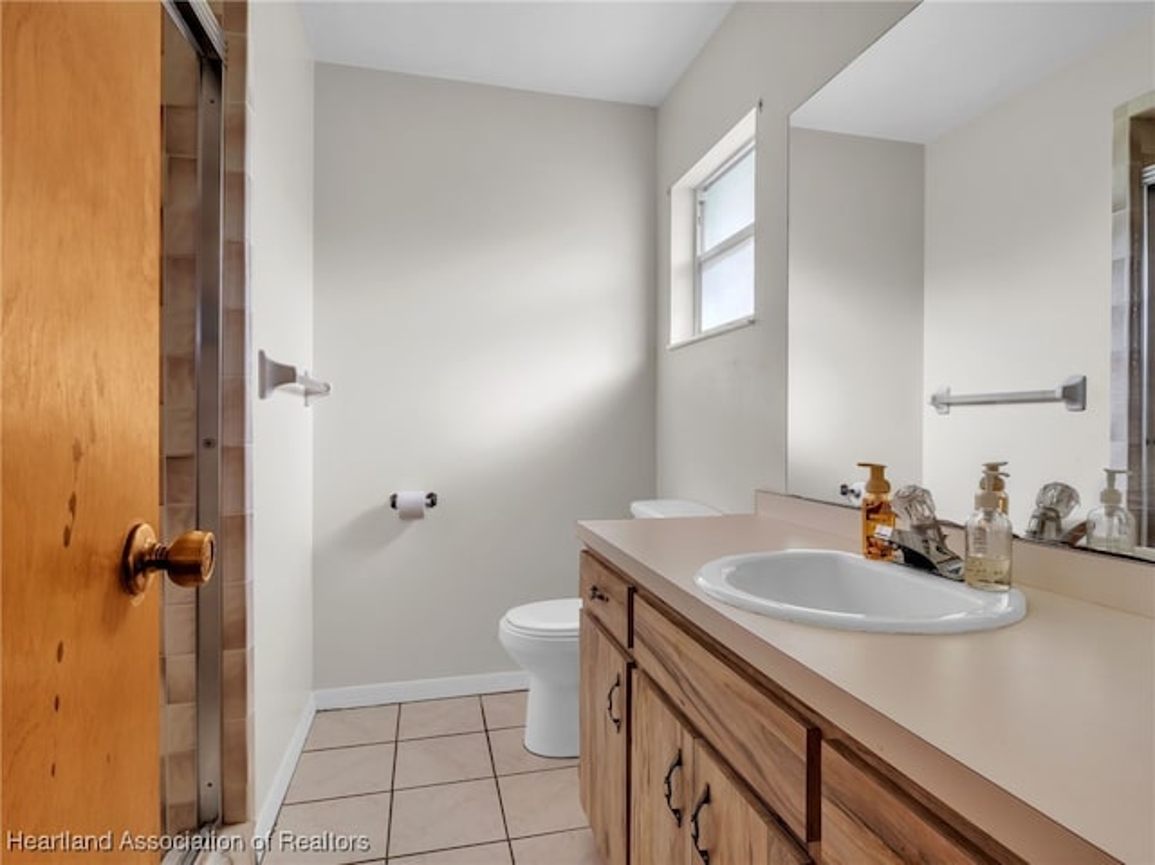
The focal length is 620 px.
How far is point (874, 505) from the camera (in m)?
1.152
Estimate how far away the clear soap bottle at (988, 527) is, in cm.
92.2
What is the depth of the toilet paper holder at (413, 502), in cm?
246.3
